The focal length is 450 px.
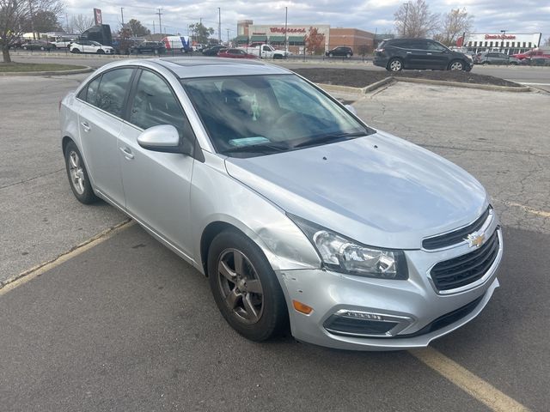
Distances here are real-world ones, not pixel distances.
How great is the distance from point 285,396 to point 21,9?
1173 inches

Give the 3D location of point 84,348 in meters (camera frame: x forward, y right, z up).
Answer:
(2.79, -1.17, -0.88)

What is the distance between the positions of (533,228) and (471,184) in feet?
6.55

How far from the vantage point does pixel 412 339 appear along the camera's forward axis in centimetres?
240

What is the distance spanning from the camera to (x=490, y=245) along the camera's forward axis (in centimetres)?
277

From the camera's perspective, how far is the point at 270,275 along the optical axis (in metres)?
2.49

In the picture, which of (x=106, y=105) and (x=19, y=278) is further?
(x=106, y=105)

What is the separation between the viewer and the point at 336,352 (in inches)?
96.2

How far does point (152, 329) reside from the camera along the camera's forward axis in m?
2.99

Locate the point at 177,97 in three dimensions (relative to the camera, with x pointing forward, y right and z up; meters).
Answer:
(3.36, -0.72, 0.81)

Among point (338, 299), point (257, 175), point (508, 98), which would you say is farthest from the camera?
point (508, 98)

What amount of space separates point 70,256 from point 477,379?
3.31 metres

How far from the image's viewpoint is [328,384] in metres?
2.52

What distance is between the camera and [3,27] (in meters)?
25.6

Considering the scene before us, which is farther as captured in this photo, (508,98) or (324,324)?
(508,98)

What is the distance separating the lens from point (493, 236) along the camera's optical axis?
288 cm

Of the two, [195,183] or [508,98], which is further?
[508,98]

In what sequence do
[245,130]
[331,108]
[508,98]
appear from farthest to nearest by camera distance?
[508,98], [331,108], [245,130]

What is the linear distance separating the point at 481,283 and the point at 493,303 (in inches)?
33.7

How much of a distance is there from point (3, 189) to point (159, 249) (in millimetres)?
2818

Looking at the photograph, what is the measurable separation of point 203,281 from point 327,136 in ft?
4.98

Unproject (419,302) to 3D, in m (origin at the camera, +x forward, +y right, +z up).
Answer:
(2.31, 0.74, -0.49)

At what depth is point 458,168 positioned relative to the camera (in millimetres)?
3420
